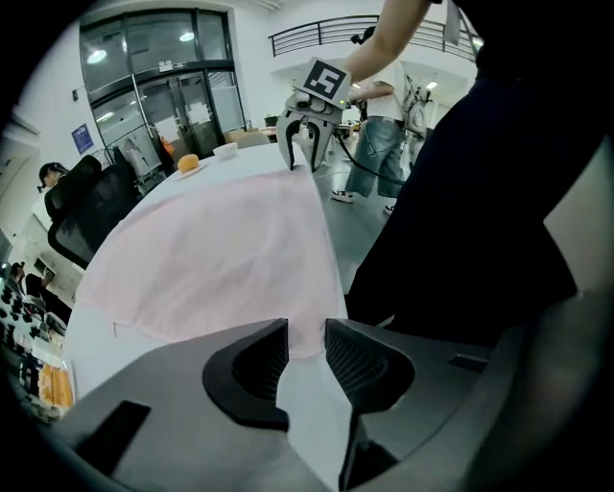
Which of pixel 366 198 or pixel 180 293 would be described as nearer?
pixel 180 293

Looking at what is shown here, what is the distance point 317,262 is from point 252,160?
43.5 centimetres

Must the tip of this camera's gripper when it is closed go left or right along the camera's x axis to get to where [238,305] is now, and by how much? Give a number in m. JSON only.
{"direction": "left", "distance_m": 0.075}

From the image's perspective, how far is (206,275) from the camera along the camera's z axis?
14.8cm

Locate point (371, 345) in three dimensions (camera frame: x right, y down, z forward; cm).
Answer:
(3.5, 5.3, 6.5)

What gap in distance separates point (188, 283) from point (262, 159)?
0.428 m

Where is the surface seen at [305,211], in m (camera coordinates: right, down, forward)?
(-0.002, -0.051, 0.213)

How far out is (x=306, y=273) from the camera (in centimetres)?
14.8

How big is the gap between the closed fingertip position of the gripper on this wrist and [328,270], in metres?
0.050

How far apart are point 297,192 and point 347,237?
998 millimetres

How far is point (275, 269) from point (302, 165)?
0.300 metres

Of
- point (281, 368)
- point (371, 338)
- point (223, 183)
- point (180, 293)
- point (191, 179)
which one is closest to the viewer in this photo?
point (371, 338)

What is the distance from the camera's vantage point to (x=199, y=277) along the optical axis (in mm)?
146

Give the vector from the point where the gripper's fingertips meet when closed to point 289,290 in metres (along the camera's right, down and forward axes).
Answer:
(-0.025, -0.010, 0.027)

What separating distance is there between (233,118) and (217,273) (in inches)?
194.54

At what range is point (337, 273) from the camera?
0.147 metres

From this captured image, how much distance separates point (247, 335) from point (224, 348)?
0.061ft

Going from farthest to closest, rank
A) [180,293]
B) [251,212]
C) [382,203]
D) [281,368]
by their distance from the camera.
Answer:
1. [382,203]
2. [251,212]
3. [180,293]
4. [281,368]

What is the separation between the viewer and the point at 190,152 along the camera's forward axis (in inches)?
97.40

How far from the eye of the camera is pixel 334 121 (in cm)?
21.0

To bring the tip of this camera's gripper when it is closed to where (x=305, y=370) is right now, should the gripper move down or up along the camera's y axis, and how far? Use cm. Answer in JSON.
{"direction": "down", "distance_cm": 4.4}

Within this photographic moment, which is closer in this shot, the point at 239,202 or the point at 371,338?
the point at 371,338

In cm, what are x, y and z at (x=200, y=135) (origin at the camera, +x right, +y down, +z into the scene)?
(-257.7, -265.4, 249.1)

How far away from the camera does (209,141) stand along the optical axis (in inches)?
108.38

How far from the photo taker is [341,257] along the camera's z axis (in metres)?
1.062

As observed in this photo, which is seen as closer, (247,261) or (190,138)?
(247,261)

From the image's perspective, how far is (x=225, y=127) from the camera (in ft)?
9.589
